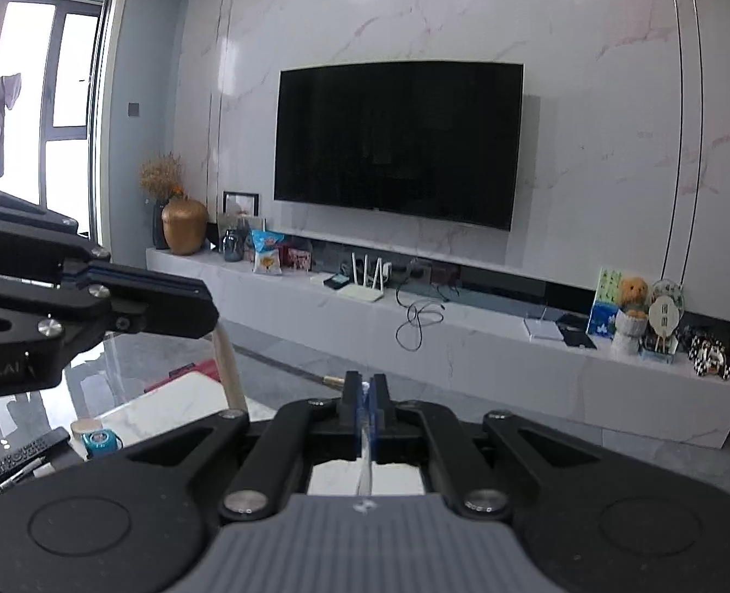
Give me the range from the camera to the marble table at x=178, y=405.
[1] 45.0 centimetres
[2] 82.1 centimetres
2
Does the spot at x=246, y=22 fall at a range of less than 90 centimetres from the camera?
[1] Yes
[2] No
2
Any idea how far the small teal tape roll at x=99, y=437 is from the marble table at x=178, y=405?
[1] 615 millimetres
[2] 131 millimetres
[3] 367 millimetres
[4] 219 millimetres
4
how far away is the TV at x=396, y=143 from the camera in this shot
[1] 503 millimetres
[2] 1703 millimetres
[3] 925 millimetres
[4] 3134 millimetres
2
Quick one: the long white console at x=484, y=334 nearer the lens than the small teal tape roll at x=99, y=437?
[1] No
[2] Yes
1
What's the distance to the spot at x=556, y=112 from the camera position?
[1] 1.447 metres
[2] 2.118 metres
1
